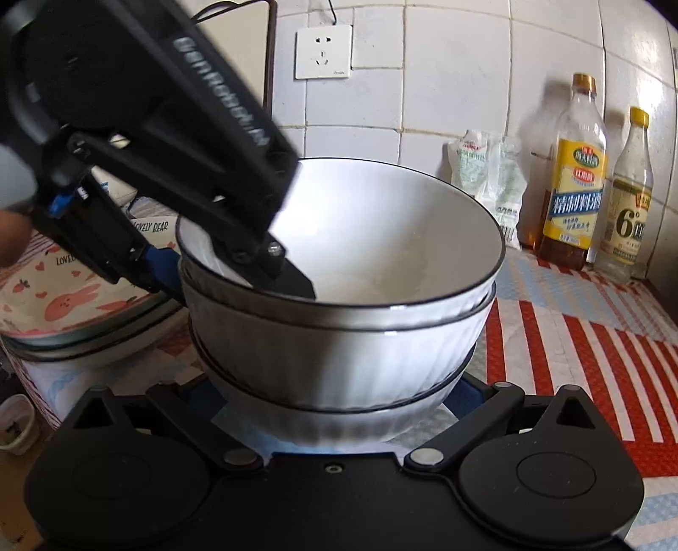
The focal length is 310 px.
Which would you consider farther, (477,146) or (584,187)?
(477,146)

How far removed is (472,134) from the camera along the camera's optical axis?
0.361m

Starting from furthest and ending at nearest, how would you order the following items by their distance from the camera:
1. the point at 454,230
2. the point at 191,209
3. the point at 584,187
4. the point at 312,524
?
the point at 584,187 > the point at 454,230 > the point at 191,209 > the point at 312,524

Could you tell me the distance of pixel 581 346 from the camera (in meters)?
0.189

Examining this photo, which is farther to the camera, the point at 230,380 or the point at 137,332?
the point at 137,332

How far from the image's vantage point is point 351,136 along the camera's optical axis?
428mm

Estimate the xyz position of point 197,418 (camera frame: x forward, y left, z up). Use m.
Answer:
(0.068, 0.033, -0.030)

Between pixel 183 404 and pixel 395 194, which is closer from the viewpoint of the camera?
pixel 183 404

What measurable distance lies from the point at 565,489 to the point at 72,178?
0.542ft

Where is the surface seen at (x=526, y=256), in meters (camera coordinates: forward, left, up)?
(0.342, -0.245, 0.050)

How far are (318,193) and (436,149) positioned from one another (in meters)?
0.328

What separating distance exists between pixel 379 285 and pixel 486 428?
101 mm

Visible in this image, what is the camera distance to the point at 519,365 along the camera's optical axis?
0.174 meters

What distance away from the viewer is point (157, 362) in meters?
0.167

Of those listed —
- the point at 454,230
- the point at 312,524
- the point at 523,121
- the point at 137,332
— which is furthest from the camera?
the point at 523,121

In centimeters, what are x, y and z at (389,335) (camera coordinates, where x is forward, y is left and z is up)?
(6.3, -1.2, -0.8)

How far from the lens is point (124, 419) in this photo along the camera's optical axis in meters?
0.061

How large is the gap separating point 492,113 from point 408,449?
422mm

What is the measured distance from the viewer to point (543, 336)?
0.657 feet

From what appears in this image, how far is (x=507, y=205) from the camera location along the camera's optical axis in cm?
34.6

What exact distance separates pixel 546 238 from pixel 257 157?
39.1 centimetres

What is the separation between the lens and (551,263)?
33.1 centimetres

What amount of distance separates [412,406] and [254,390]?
45 millimetres
